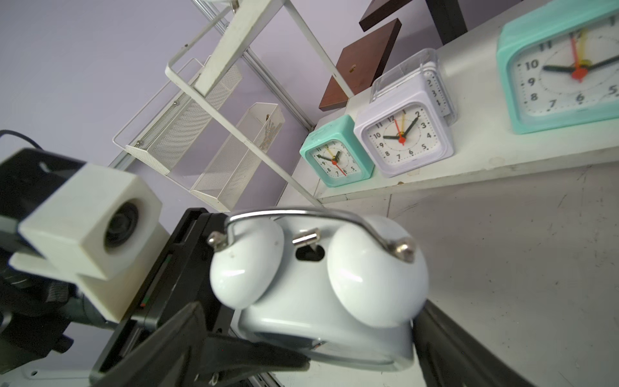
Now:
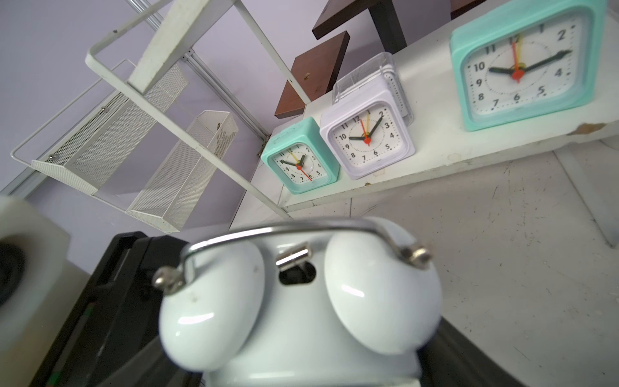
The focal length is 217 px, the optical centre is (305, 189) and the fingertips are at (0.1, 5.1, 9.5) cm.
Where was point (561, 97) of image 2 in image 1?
out of view
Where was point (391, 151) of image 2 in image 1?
[428, 151]
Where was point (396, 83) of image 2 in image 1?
[438, 80]
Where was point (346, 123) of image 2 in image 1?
[380, 122]
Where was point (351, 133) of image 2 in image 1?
[386, 133]
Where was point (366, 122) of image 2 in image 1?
[401, 122]
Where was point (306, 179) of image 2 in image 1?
[340, 174]
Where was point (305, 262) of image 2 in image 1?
[317, 245]
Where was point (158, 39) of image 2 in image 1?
[219, 51]
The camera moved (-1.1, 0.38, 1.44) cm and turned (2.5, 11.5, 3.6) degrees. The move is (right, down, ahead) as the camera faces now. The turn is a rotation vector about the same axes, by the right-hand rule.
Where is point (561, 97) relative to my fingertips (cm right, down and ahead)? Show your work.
In image 1: out of view, so can't triangulate
Depth by eye ~ 13.1 cm
Right of the camera ~ 15.5 cm
Down from the camera ~ -5.1 cm
Offset = (right, down, depth) - fingertips = (15.5, -5.1, 13.1) - (0.1, 5.1, 9.5) = (15.4, -10.2, 3.6) cm
Between the fingers? no
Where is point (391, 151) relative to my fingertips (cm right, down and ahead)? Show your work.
In image 1: (428, 151)
Lens distortion: small
Corrected for the turn = (428, 151) rotated by (-2.5, -11.5, -3.6) degrees = (373, 158)
Parallax in x = 373 - 391 = -18 px
Pixels from centre = 373 - 305 = 68 px
Depth = (focal length * move right - pixels from centre * move ahead) / parallax = (217 * (-1.1) - 68 * 1.44) / (-18) = (-238.7 - 97.92) / (-18) = -336.62 / (-18) = 18.7 cm
Right of the camera ~ 7.4 cm
Down from the camera ~ -3.0 cm
Offset = (right, down, depth) - fingertips = (7.4, -3.0, 18.7) - (0.1, 5.1, 9.5) = (7.3, -8.1, 9.2) cm
Between the fingers? no
